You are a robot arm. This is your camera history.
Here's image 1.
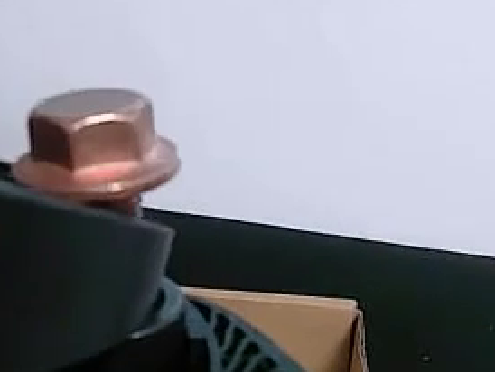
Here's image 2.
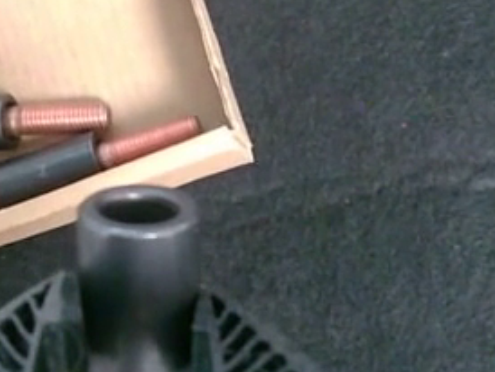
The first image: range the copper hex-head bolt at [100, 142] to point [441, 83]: 37.8cm
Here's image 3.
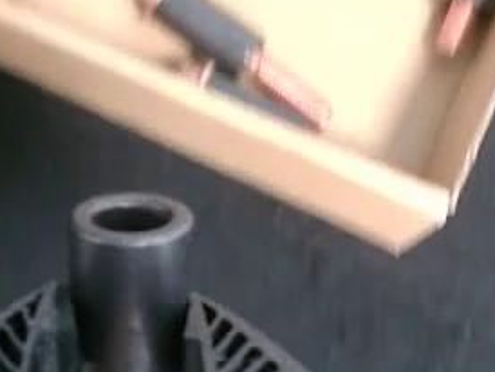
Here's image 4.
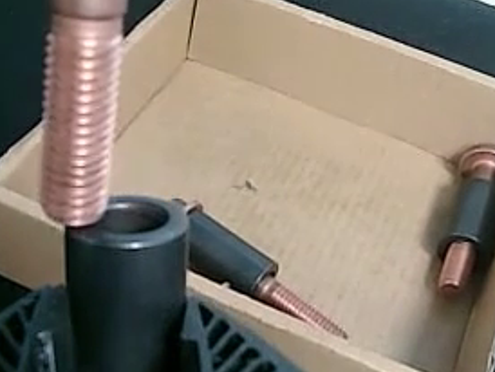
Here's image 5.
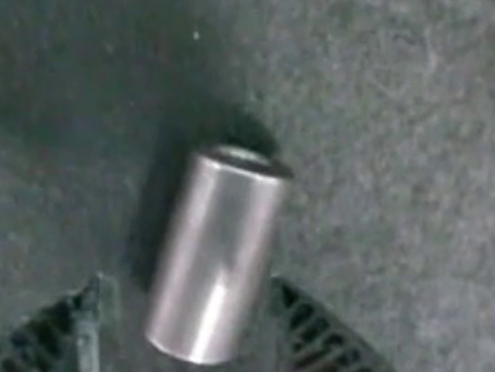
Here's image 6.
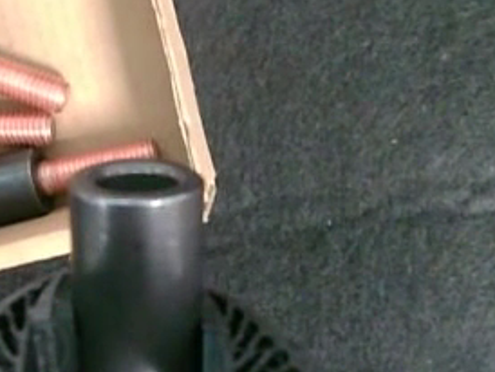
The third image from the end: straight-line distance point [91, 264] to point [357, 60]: 24.2cm
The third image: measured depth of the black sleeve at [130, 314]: 12.1cm
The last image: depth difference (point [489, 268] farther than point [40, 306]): 9.8cm
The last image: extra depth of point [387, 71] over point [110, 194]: 9.8cm
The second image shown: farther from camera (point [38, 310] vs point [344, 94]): point [344, 94]
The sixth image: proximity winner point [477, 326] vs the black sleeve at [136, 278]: the black sleeve at [136, 278]
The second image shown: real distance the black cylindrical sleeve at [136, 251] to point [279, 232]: 13.2cm
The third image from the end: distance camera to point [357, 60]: 34.2cm
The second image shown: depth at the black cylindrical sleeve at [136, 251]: 11.8cm
